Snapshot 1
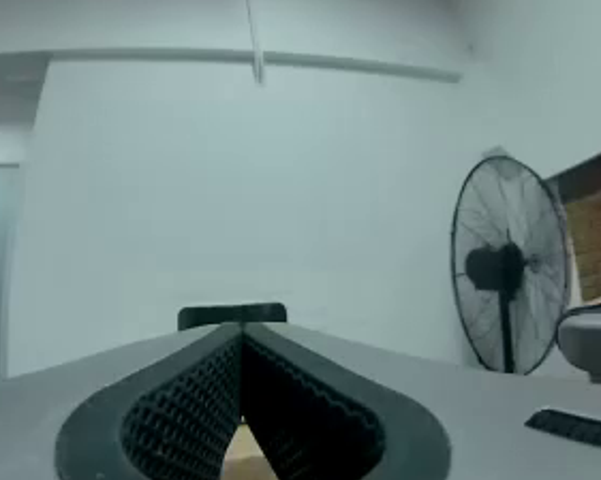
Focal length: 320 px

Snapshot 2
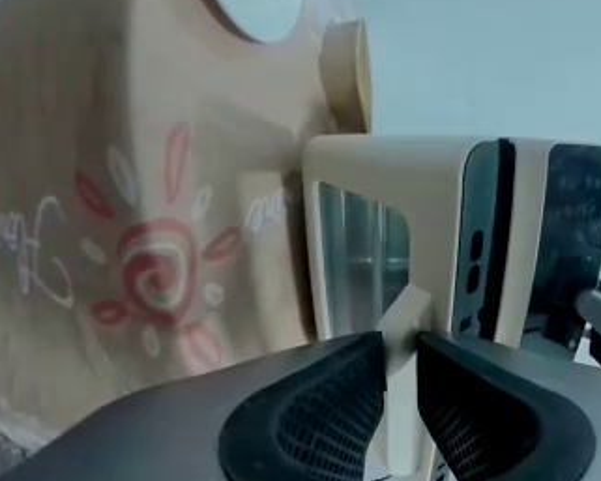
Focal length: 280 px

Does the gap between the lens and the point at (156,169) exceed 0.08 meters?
yes
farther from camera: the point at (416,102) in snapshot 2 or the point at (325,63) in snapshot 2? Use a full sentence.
From the camera's viewpoint, the farther of the point at (416,102) in snapshot 2 and the point at (325,63) in snapshot 2 is the point at (416,102) in snapshot 2.
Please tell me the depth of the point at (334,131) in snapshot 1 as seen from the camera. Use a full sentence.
The camera is separated from the point at (334,131) in snapshot 1 by 1.43 meters.
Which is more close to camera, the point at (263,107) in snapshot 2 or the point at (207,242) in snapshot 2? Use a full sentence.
Between the point at (263,107) in snapshot 2 and the point at (207,242) in snapshot 2, the one more in the foreground is the point at (207,242) in snapshot 2.
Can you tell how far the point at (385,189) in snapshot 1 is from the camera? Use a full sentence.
Along the camera's viewing axis, the point at (385,189) in snapshot 1 is 1.46 meters out.
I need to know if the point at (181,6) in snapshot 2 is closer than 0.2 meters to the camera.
yes
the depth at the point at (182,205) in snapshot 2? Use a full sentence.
The z-distance from the camera to the point at (182,205) in snapshot 2 is 0.13 meters.
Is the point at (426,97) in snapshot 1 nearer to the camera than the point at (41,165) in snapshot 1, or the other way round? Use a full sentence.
Checking the point at (41,165) in snapshot 1 against the point at (426,97) in snapshot 1, the one with less depth is the point at (41,165) in snapshot 1.
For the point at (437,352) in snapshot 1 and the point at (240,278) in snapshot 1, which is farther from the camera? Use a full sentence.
Between the point at (437,352) in snapshot 1 and the point at (240,278) in snapshot 1, the one lying at greater depth is the point at (437,352) in snapshot 1.
